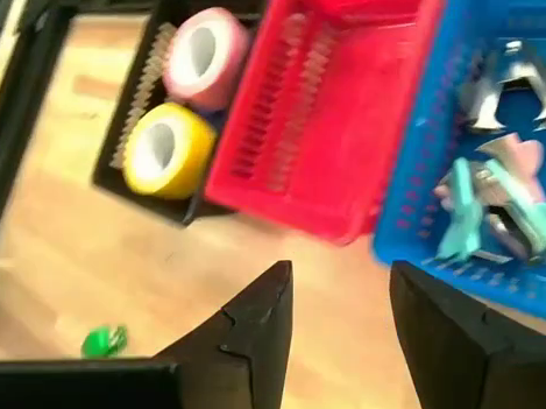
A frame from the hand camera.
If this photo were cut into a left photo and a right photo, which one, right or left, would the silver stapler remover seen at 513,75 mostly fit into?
Right.

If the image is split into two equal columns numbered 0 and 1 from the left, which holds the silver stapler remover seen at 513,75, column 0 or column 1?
Column 1.

